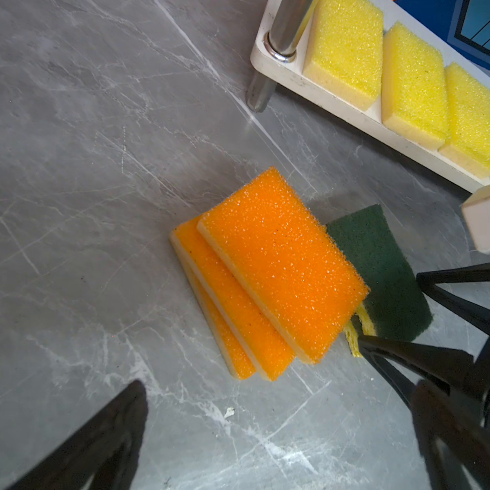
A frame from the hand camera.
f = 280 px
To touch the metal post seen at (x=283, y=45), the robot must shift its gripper 1 cm to the right, 12 cm up and 21 cm forward.
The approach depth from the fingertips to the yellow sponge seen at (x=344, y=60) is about 21 cm.
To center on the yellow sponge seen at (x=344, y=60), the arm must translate right.
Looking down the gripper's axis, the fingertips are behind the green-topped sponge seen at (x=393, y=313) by 11 cm.
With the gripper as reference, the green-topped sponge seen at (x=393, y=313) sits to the right.
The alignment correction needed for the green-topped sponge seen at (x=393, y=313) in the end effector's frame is 9 cm to the right and 6 cm down.
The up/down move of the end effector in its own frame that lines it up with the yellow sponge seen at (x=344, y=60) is 11 cm up.
